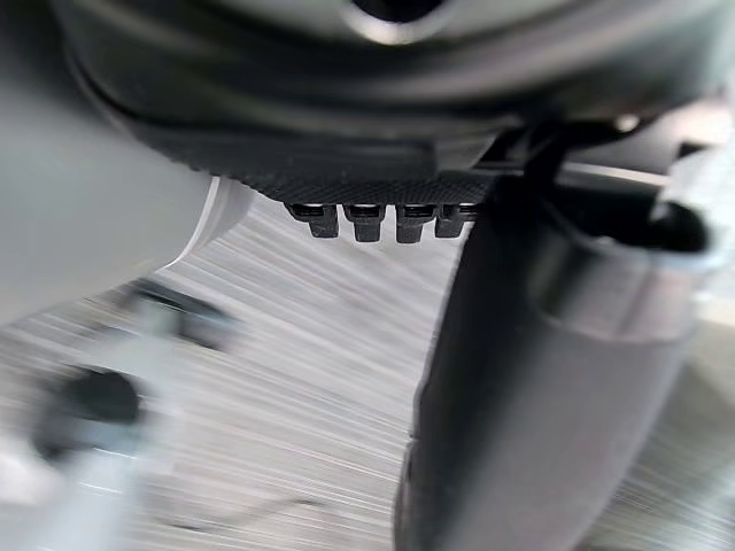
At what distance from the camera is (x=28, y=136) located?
0.250 ft

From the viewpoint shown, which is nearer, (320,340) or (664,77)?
(664,77)

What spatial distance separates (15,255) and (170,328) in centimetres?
54.6

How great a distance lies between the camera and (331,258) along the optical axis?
2.140 ft

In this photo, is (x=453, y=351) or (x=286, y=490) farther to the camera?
(x=286, y=490)

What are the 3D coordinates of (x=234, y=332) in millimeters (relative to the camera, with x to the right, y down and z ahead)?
(-270, 72, 622)

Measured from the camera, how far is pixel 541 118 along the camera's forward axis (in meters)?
0.044

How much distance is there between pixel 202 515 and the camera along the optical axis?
0.695 meters

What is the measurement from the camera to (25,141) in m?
0.077

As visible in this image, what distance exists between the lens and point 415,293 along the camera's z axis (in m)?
0.734

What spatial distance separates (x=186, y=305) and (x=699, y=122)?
25.88 inches

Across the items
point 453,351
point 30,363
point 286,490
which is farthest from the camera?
point 286,490

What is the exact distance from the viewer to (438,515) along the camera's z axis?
68mm

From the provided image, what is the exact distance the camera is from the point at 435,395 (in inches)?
2.62

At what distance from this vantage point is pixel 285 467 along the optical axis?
2.398ft

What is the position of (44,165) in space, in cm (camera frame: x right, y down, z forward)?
(-8.3, -3.1, 8.2)

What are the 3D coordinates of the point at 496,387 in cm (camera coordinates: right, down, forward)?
(1.8, 1.5, 5.3)

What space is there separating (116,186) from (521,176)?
11.1 cm

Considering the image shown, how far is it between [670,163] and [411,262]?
671 mm

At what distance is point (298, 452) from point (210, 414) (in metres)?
0.203

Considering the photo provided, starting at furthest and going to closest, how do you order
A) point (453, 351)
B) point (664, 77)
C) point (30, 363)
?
point (30, 363)
point (453, 351)
point (664, 77)

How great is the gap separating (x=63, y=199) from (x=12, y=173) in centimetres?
1.2
